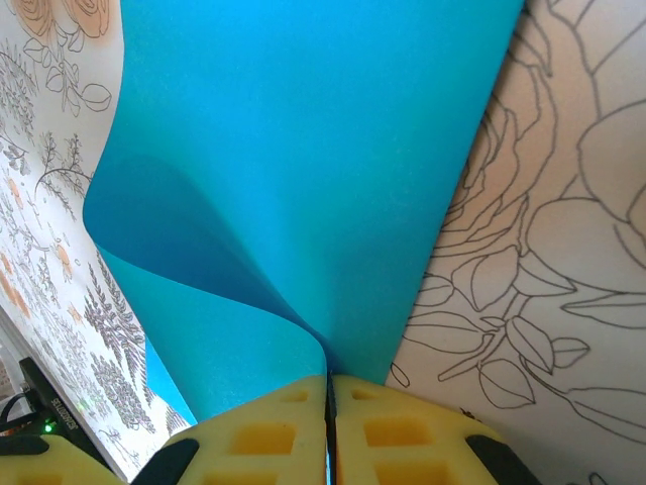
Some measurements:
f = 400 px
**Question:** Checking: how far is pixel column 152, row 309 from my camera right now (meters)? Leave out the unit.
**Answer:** 0.130

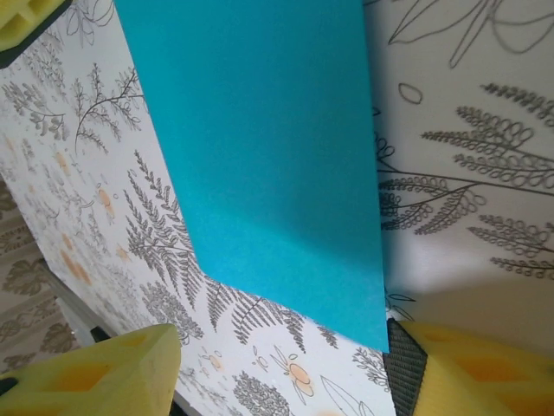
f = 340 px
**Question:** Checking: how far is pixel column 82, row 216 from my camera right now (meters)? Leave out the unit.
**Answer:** 0.261

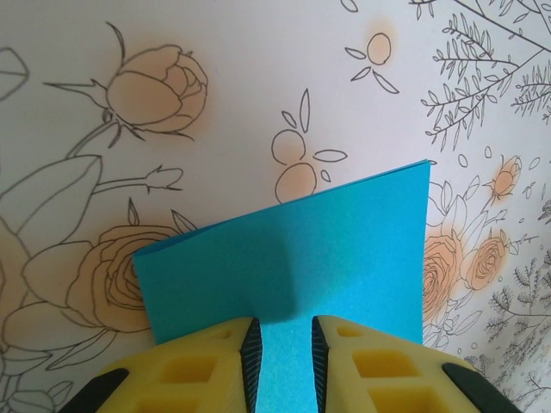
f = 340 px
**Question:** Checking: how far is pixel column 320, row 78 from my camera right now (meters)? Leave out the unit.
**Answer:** 0.082

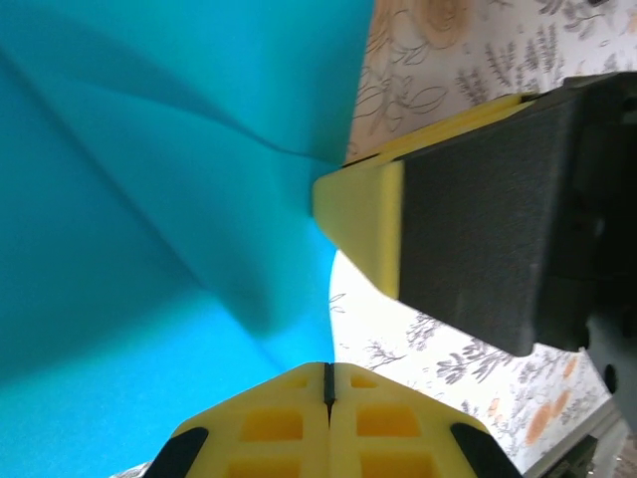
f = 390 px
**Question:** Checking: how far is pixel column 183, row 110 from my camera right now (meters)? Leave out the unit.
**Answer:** 0.093

